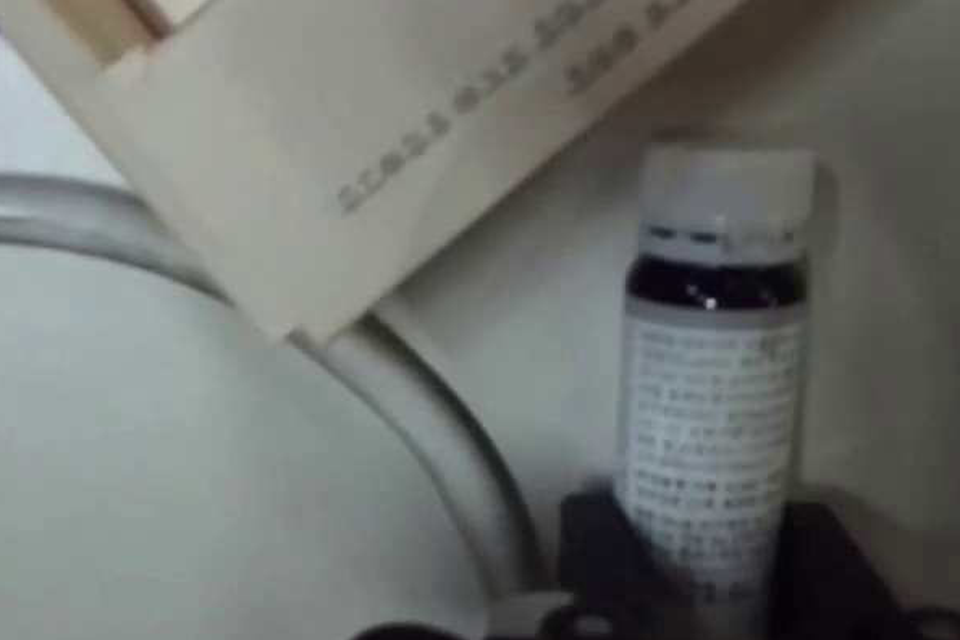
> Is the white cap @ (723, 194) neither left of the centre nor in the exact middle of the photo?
yes
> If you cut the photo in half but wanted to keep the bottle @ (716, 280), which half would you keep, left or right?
right
